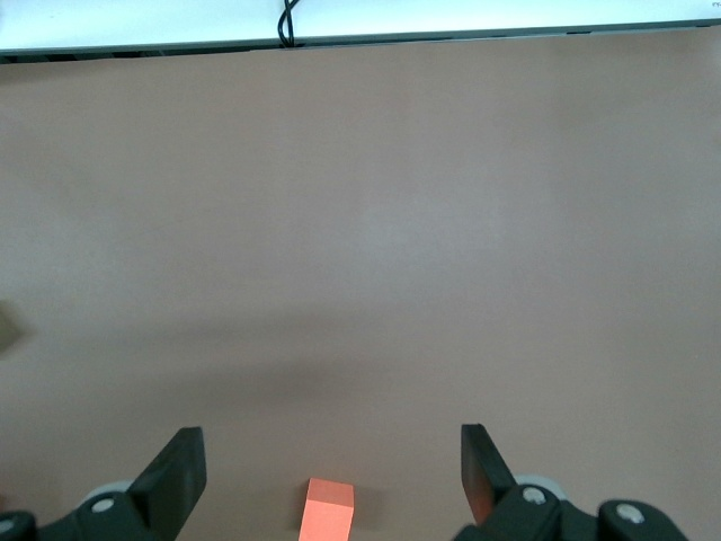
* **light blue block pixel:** light blue block not found
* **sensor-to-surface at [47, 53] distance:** 60.9 centimeters
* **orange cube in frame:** Y
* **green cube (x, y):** not in this picture
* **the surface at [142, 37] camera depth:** 60.4 centimeters
